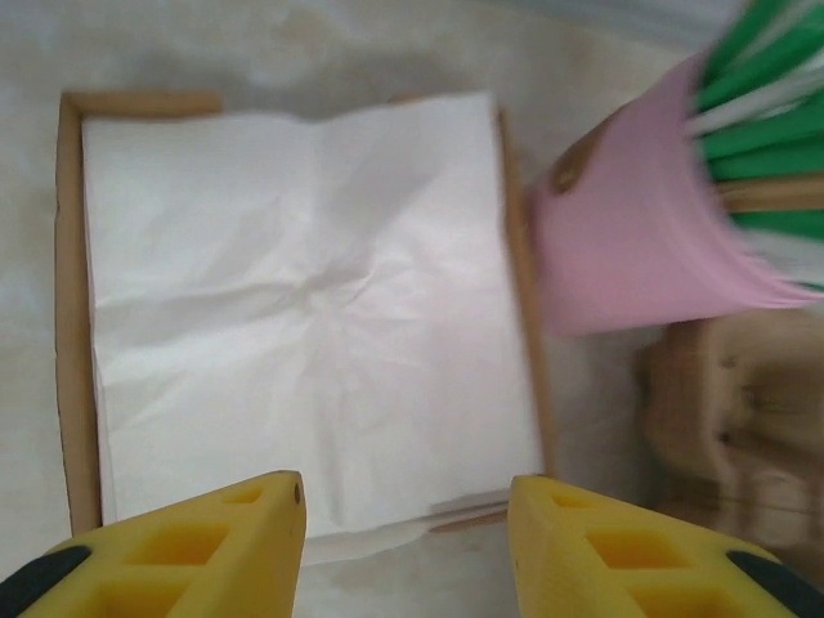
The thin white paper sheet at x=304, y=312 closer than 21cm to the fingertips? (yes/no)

Yes

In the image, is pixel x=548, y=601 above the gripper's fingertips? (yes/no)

No

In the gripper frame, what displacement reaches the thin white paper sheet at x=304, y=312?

4.7cm left, 2.8cm down, 13.7cm forward

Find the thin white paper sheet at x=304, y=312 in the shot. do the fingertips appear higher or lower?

Lower

